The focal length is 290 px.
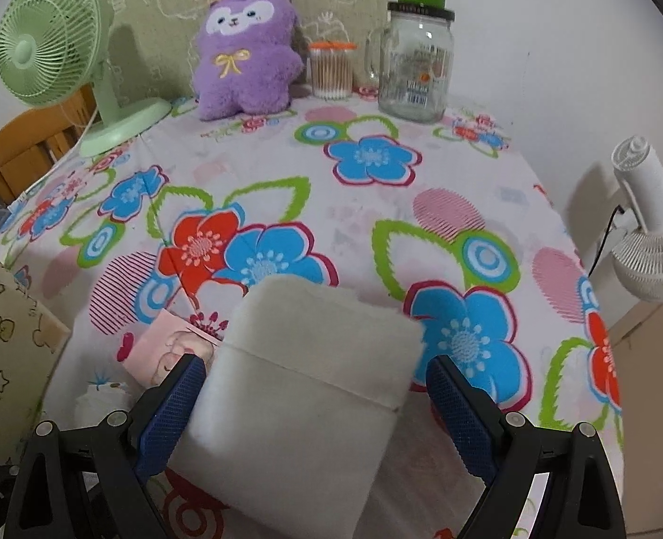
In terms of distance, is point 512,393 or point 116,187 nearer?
point 512,393

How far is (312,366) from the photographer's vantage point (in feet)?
0.30

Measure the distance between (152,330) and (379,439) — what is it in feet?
0.39

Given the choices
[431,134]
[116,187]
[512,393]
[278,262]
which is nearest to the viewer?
[512,393]

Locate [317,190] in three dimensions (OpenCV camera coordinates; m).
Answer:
(-0.010, -0.057, 0.203)

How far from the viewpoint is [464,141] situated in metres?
0.27

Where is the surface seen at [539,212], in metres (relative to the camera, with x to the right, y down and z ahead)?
(0.178, -0.050, 0.198)

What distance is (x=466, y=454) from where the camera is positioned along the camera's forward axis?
0.07 metres

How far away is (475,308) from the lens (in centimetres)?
14.3

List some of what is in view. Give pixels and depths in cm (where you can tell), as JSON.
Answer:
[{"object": "mint-green desk fan", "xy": [53, 39]}, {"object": "table", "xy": [411, 200], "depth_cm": 19.7}, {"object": "plain white wall", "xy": [529, 39]}, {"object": "white fan", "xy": [651, 237]}]

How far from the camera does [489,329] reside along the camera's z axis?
0.442ft

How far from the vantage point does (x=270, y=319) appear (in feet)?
0.33

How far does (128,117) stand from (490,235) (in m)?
0.49

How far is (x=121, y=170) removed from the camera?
24.9 centimetres

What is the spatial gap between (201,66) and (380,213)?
299mm

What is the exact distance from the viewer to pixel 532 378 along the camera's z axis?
11.6 centimetres

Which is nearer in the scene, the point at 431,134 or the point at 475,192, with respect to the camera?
the point at 475,192

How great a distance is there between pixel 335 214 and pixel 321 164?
0.211 feet
